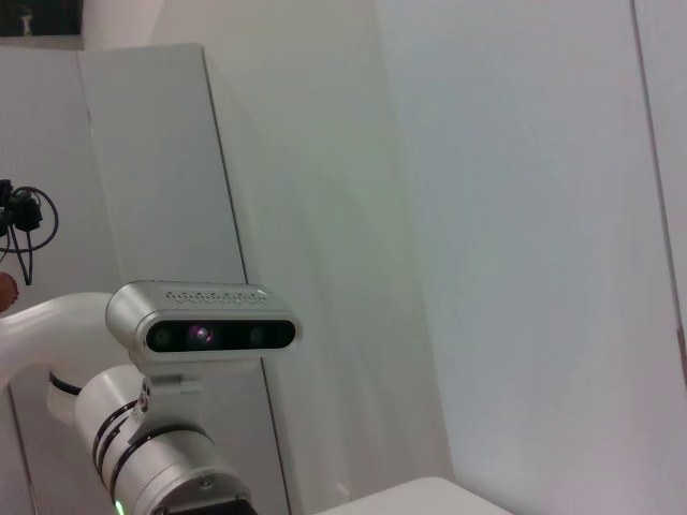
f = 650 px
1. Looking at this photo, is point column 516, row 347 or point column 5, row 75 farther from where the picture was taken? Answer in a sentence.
Point column 5, row 75 is further away.
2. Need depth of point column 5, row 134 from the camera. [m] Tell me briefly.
About 1.669 m from the camera.
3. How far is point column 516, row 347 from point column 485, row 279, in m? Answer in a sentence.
They're about 0.086 m apart.
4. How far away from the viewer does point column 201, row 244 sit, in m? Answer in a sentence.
I'd say 1.812 m.
